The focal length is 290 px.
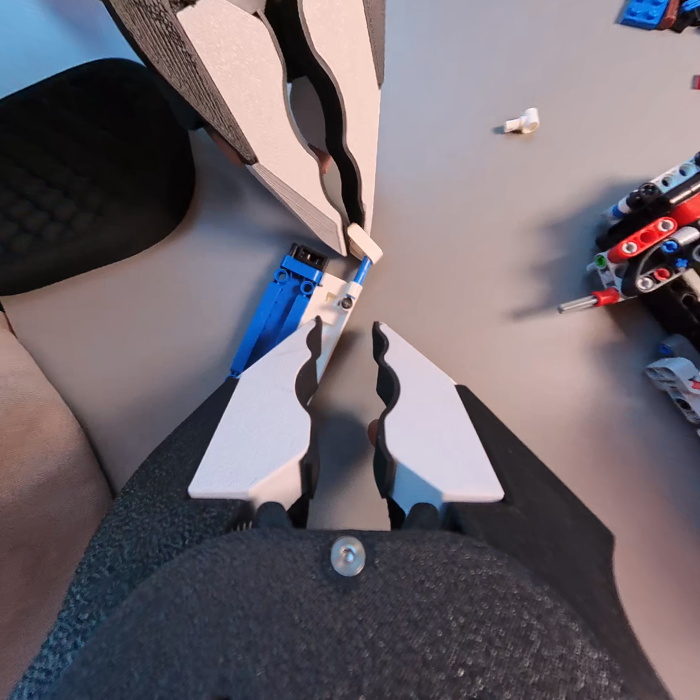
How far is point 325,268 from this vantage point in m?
0.168

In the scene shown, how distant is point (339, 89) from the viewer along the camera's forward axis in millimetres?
114

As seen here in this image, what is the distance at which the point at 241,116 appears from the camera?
10.2 centimetres

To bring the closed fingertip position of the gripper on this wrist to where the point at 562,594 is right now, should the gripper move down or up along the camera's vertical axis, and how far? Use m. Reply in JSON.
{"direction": "down", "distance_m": 0.055}

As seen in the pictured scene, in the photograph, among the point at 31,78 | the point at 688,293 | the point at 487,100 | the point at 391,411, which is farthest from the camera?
the point at 31,78

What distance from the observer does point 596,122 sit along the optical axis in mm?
154

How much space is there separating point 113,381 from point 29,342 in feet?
0.236

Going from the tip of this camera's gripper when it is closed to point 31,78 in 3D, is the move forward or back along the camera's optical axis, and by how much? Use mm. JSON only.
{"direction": "forward", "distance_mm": 64}

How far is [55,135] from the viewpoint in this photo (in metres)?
0.183

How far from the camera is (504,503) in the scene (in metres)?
0.062

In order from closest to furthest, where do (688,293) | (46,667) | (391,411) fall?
(46,667) → (391,411) → (688,293)

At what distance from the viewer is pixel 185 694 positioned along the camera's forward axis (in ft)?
0.120

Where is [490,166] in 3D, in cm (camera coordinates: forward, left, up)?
(16.1, -7.7, 10.1)

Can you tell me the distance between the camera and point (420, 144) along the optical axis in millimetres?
168

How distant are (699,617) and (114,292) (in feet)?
1.151

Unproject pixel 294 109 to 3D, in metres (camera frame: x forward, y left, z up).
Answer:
(0.152, 0.029, 0.124)

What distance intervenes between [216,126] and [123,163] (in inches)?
4.80

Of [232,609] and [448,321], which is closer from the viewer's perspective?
[232,609]

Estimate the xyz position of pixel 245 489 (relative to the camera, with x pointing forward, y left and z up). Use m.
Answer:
(0.063, 0.023, -0.030)

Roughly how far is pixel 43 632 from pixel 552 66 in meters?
0.366

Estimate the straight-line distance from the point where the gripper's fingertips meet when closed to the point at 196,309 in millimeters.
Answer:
100

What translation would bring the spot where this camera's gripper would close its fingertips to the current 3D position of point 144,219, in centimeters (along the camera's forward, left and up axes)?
(2.3, 12.3, 6.4)

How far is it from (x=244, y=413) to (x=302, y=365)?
0.026 meters

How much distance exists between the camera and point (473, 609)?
0.143 ft

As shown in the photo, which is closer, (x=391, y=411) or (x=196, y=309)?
(x=391, y=411)
